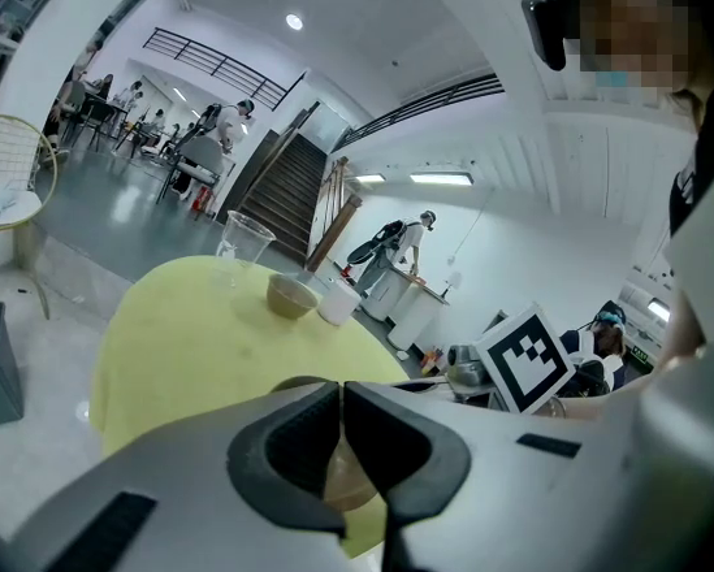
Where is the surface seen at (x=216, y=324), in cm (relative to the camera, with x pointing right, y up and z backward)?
(-19.4, -5.4, -23.1)

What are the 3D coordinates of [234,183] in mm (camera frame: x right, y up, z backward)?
(-1420, 1222, -1911)

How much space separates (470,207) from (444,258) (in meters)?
0.915

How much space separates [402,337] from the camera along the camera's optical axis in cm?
220.2

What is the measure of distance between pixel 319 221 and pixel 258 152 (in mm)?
1817

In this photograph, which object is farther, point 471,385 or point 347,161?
point 347,161

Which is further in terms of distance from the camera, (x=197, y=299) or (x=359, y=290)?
(x=359, y=290)

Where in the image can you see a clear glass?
(243, 237)

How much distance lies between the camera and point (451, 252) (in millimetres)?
2668

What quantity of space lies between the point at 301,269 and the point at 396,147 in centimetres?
262.3

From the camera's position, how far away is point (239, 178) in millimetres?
1922

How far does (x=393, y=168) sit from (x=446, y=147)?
1618 mm

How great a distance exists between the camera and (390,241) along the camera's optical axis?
2.531m

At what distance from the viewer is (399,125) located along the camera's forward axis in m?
2.637

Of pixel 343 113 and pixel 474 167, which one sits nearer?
pixel 474 167

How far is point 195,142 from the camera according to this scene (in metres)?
1.196

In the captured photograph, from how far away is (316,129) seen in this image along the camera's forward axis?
562.4 centimetres

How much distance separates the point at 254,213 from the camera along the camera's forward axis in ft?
8.190
